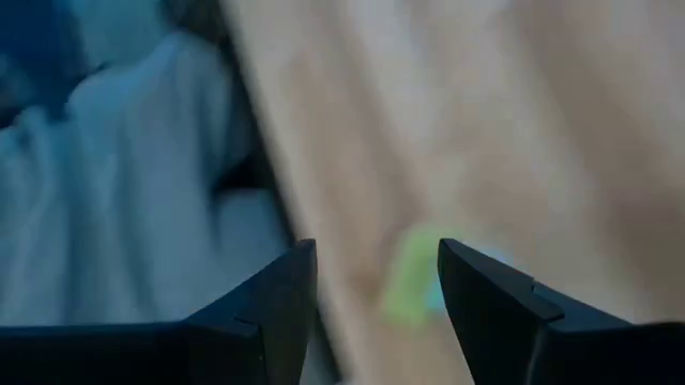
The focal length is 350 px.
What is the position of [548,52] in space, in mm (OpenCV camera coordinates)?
(118, -84, 204)

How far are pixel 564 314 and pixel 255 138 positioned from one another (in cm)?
27.1

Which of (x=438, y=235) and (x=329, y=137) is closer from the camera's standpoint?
(x=438, y=235)

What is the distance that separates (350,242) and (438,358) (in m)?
0.098

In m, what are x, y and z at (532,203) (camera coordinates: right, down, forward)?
(0.110, 0.006, 0.207)

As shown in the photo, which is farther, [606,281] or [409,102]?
[409,102]

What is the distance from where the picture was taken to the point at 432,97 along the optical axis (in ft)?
0.763

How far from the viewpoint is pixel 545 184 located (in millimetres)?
205

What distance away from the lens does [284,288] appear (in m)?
0.072

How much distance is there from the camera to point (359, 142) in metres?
0.255

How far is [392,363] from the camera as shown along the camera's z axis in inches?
9.57

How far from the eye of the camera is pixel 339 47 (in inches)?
10.30

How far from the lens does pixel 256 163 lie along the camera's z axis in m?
0.294

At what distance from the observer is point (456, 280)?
9.1cm

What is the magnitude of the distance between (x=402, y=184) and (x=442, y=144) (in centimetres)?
3.7

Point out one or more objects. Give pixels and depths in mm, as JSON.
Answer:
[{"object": "green block", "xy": [412, 275], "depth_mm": 236}]

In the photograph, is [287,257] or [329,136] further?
[329,136]

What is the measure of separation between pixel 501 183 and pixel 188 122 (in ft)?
0.860
